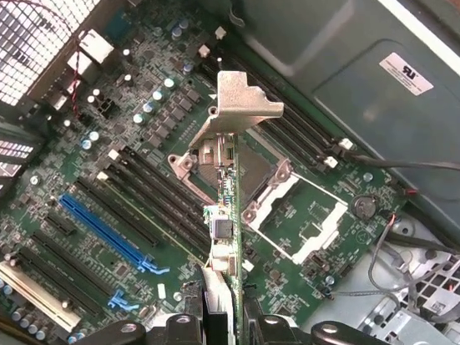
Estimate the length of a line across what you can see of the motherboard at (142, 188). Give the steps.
Physical size ≈ 29.2 cm
Edge pixels: (53, 118), (307, 317)
Apparent size = √((307 − 53)² + (317 − 118)²) = 323 px
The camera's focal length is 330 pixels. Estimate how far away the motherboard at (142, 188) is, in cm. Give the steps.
Distance from the camera = focal length × physical size ÷ apparent size = 330 × 29.2 ÷ 323 = 29.8 cm
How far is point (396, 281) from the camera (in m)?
0.32
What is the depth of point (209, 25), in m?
0.29
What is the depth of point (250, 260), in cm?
29.0
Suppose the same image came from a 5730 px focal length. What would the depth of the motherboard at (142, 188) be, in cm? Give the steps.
Distance from the camera = focal length × physical size ÷ apparent size = 5730 × 29.2 ÷ 323 = 518.0 cm
